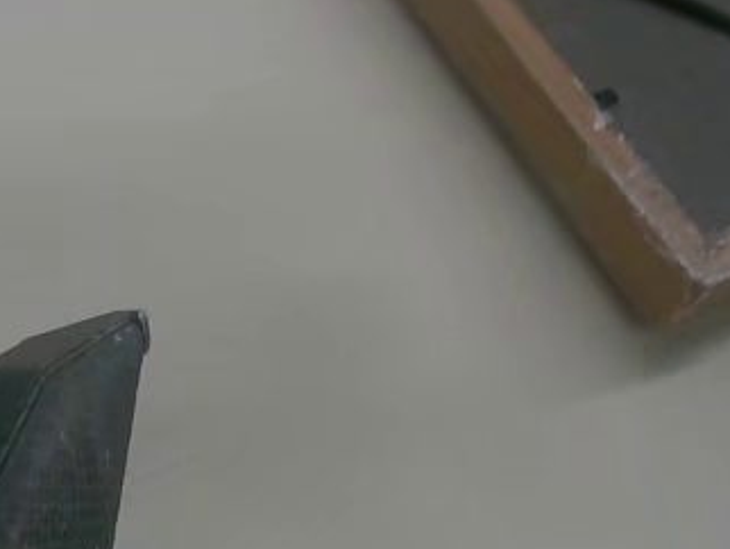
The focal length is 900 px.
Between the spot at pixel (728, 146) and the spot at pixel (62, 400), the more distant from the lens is the spot at pixel (728, 146).
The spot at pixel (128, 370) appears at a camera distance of 95mm.
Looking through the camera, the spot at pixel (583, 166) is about 201mm away.
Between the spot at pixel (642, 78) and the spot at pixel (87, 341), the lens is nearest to the spot at pixel (87, 341).
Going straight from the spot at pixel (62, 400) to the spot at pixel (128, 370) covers 20mm.
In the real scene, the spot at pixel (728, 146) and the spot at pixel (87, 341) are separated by 170mm, point to point.
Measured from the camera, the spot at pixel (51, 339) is 87mm away.
